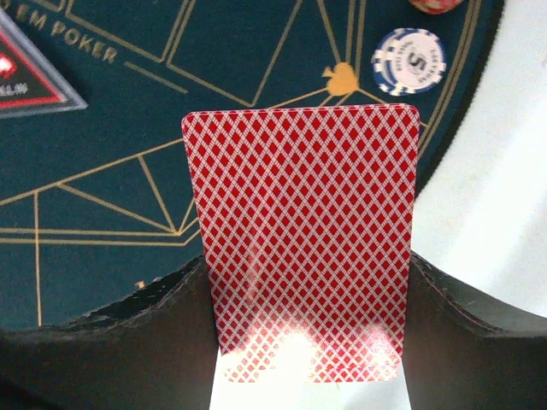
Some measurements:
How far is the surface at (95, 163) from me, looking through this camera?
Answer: 0.256 m.
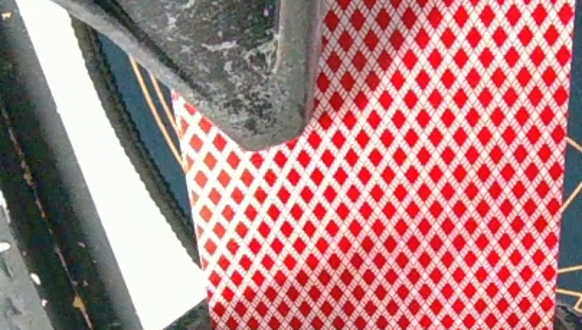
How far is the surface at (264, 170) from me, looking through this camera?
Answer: 0.106 m.
